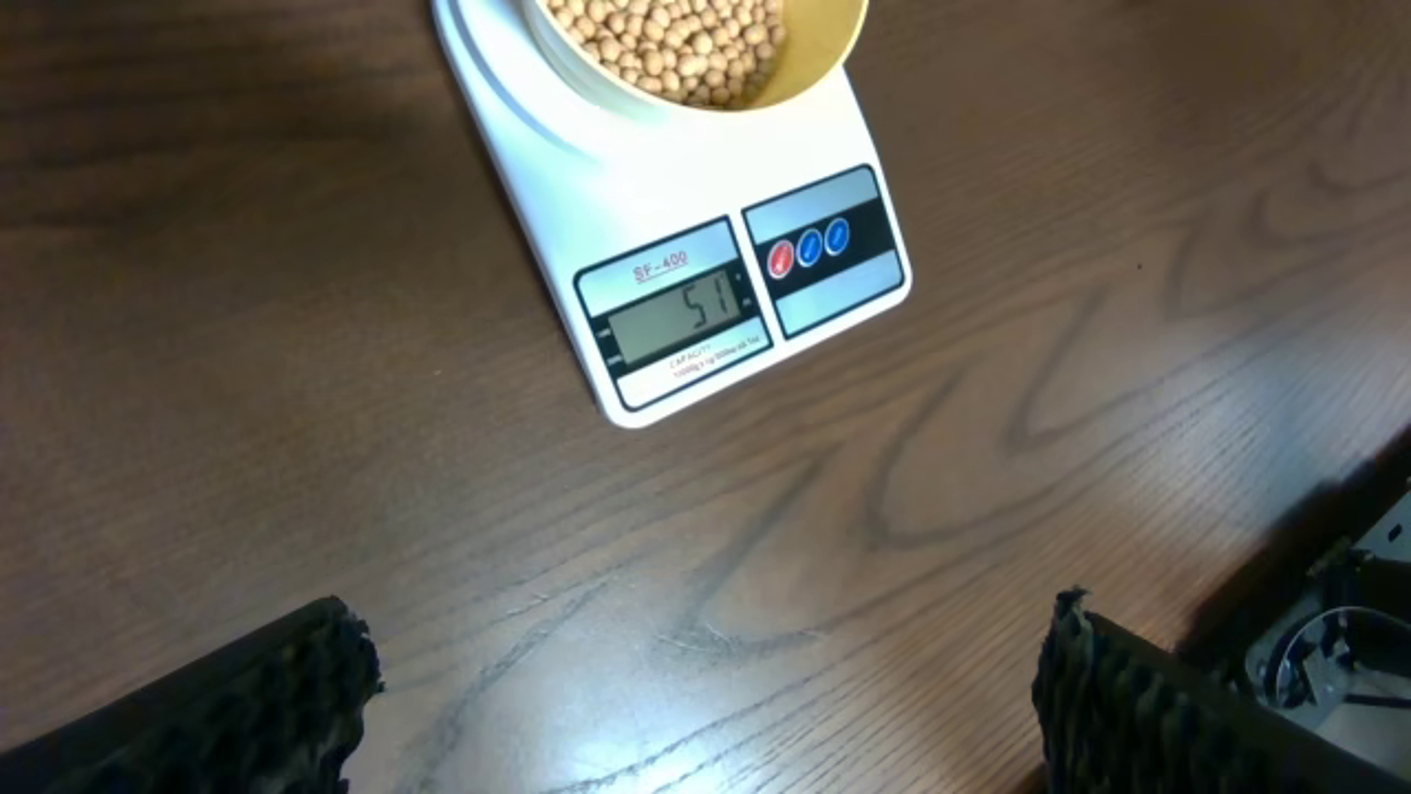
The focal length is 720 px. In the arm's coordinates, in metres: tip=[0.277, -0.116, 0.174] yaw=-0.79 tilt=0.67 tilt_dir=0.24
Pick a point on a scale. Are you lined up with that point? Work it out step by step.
Scale: pixel (713, 230)
Going straight down, the gripper lands at: (521, 534)
Gap right in the image ≈ 0.065 m
Gap up in the image ≈ 0.116 m
Image right, in the arm's axes = (cos(yaw), sin(yaw)) = (cos(-0.79), sin(-0.79)) = (0.704, -0.710)
Image up, in the arm's axes = (-sin(yaw), cos(yaw)) = (0.710, 0.704)
Move = gap right × image right + gap up × image up = 0.065 × (0.704, -0.710) + 0.116 × (0.710, 0.704) = (0.128, 0.036) m
Goal = tip + move = (0.277, -0.116) + (0.128, 0.036) = (0.405, -0.080) m
Distance to move = √(0.128² + 0.036²) = 0.133 m
Lined up (within 0.02 m)? 0.133 ≥ 0.02, so no
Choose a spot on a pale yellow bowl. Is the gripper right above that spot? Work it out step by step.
Pale yellow bowl: pixel (605, 89)
Going straight down, the gripper lands at: (521, 534)
Gap right in the image ≈ 0.011 m
Gap up in the image ≈ 0.141 m
Image right, in the arm's axes = (cos(yaw), sin(yaw)) = (cos(-0.79), sin(-0.79)) = (0.704, -0.710)
Image up, in the arm's axes = (-sin(yaw), cos(yaw)) = (0.710, 0.704)
Move = gap right × image right + gap up × image up = 0.011 × (0.704, -0.710) + 0.141 × (0.710, 0.704) = (0.108, 0.091) m
Goal = tip + move = (0.277, -0.116) + (0.108, 0.091) = (0.385, -0.025) m
Distance to move = √(0.108² + 0.091²) = 0.141 m
Lined up (within 0.02 m)? 0.141 ≥ 0.02, so no
